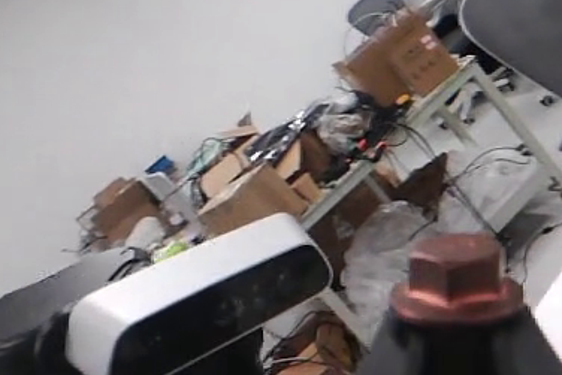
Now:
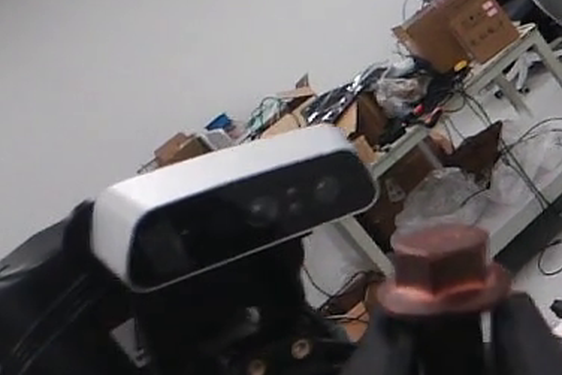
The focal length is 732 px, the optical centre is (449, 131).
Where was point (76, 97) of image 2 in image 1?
out of view
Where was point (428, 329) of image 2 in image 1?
on the gripper
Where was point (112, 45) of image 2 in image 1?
out of view
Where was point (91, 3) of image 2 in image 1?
out of view
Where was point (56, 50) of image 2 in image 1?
out of view
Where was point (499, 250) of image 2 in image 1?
hidden
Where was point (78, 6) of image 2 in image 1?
out of view
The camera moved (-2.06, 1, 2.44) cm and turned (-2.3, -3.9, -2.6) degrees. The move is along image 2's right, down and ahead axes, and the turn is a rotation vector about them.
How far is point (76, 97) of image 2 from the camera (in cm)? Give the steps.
In image 1: out of view, so can't triangulate
Estimated depth ≈ 311.6 cm
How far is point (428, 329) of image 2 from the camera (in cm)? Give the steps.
In image 1: it moves with the camera, so can't triangulate
Estimated depth ≈ 10.2 cm
